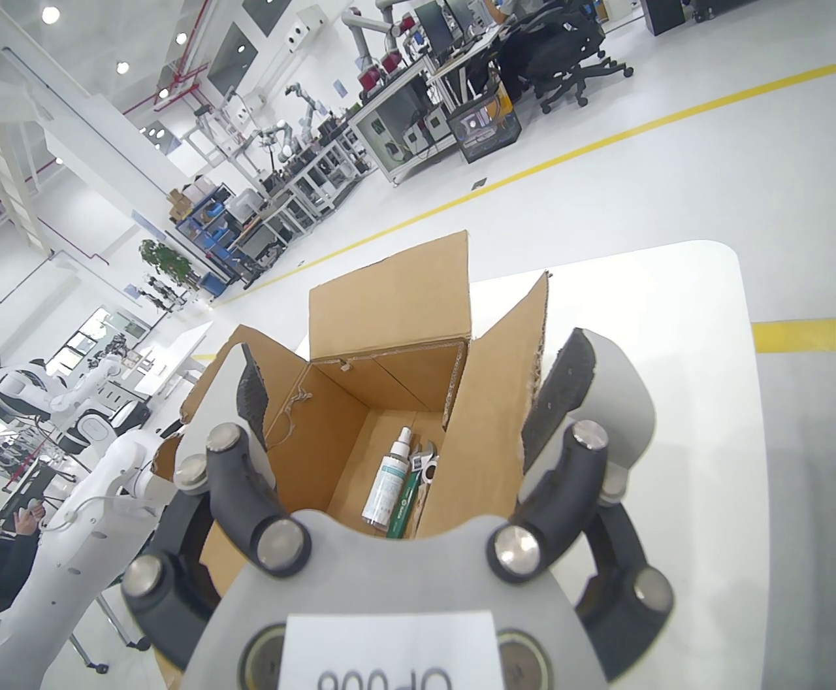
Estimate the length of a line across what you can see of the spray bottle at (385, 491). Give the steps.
Actual span ≈ 13.5 cm
Edges: (372, 526), (409, 428)
Apparent span = sqrt((409 - 372)^2 + (526 - 428)^2) = 105 px
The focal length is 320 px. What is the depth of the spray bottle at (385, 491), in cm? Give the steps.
Depth = focal length * actual span / apparent span = 320 * 13.5 / 105 = 41.1 cm
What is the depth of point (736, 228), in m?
0.975
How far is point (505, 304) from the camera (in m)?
0.548
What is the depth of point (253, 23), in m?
5.545
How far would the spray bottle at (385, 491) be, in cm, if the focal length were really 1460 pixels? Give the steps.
Depth = focal length * actual span / apparent span = 1460 * 13.5 / 105 = 187.7 cm
